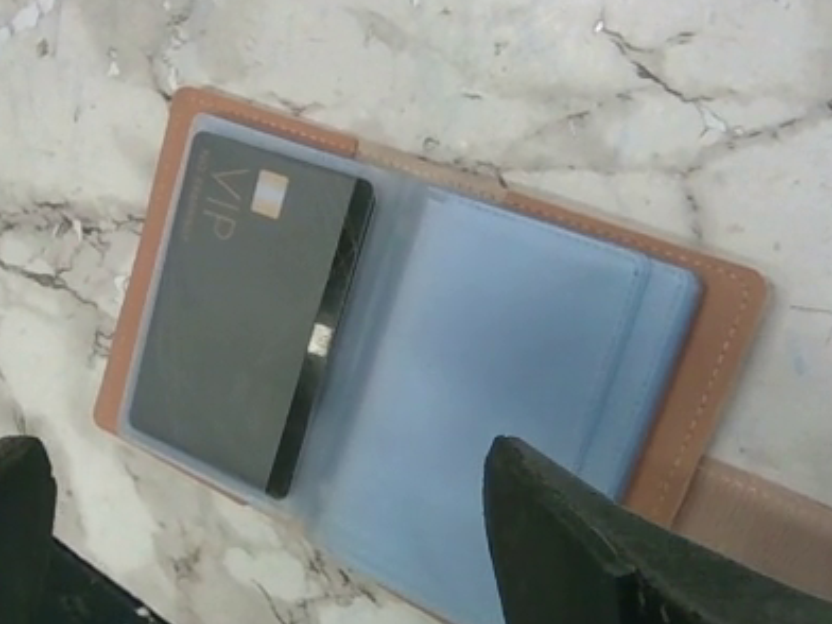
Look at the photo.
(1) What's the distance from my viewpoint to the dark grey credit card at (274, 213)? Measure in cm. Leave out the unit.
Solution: 23.5
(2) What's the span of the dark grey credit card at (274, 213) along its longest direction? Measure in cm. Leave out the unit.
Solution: 8.5
